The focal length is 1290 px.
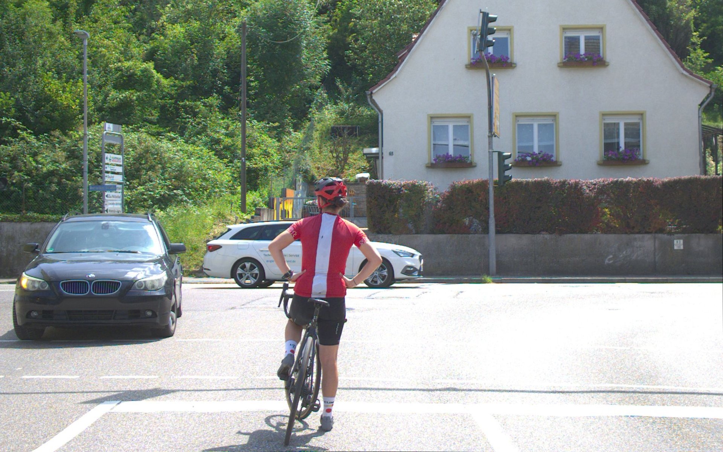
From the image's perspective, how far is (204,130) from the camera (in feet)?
176

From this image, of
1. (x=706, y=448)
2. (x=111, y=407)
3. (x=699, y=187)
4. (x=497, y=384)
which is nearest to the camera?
(x=706, y=448)

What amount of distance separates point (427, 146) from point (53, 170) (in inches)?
435

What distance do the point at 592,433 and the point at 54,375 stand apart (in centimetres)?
524

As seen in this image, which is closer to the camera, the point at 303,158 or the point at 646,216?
the point at 646,216

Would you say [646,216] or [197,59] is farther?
[197,59]

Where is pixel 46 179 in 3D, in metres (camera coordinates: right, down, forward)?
(-8.98, -1.20, 37.05)

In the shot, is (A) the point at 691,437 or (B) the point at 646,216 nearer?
(A) the point at 691,437

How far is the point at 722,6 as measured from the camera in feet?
236

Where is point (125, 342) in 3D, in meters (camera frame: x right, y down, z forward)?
(-2.66, 1.37, 14.67)

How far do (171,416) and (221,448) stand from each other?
1424 millimetres

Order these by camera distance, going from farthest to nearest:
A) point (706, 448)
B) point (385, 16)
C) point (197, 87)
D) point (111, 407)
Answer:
point (385, 16) > point (197, 87) > point (111, 407) > point (706, 448)

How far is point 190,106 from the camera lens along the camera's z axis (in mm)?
57113

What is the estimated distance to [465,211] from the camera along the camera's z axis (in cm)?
3356

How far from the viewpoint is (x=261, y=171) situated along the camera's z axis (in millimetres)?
51217

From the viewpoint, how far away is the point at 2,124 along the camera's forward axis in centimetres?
3938

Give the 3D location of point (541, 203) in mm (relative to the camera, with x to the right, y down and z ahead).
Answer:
(4713, -453, 33338)

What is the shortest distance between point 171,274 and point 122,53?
36165mm

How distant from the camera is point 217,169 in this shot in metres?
41.9

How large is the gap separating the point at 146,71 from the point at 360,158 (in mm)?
12156

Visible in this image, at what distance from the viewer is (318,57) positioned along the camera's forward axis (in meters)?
59.1

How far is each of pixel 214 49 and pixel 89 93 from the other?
18108 millimetres

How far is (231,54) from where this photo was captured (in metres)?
57.2
